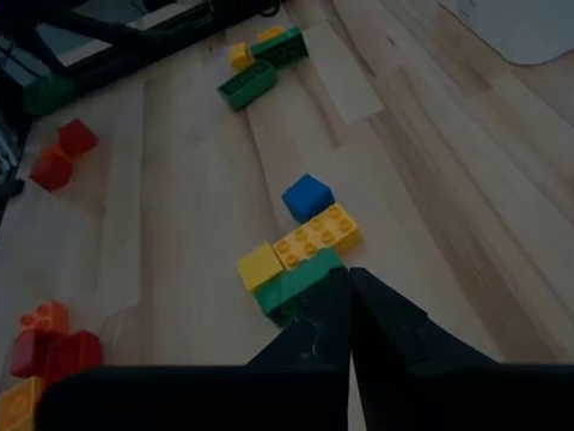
Question: Not the length, the width: how wide is the blue cube near (307, 196)?
A: 11.3 cm B: 3.5 cm C: 5.2 cm D: 7.6 cm
Answer: B

Question: Estimate the actual length of the green brick near (246, 85).
A: 12.3 cm B: 3.6 cm C: 22.6 cm D: 6.7 cm
Answer: D

Question: Tell me which of the blue cube near (307, 196) and the green brick near (246, 85) is more distant from the lens.
A: the blue cube B: the green brick
Answer: B

Question: How much distance separates the camera from the yellow brick near (329, 231)?
A: 29.5 cm B: 73.4 cm C: 115.6 cm D: 46.5 cm
Answer: A

